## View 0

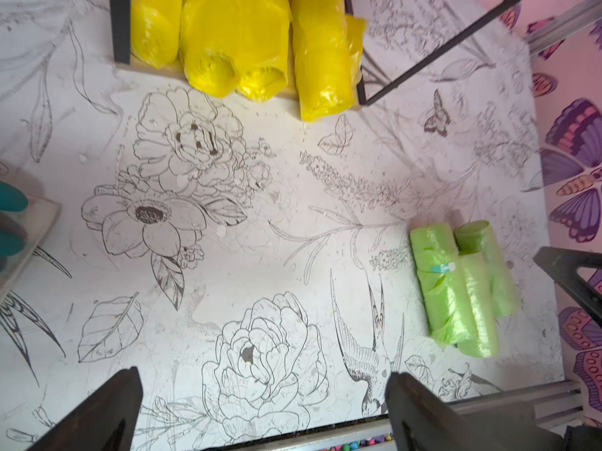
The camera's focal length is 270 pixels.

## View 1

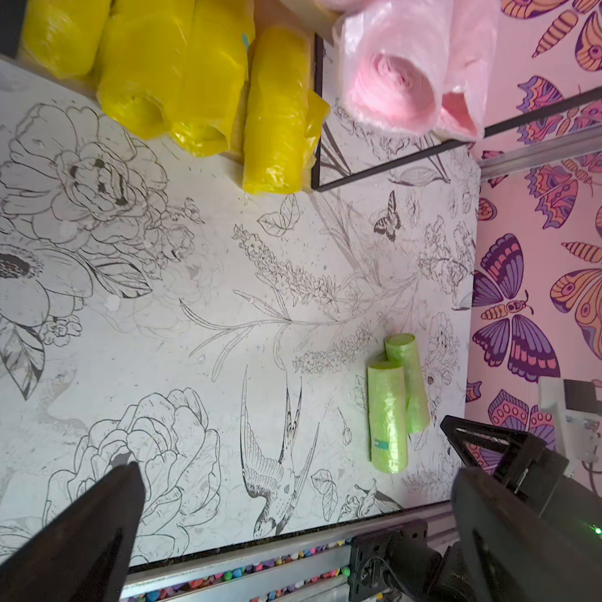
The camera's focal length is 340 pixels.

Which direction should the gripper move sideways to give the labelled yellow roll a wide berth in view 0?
right
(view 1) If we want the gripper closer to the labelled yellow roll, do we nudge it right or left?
left
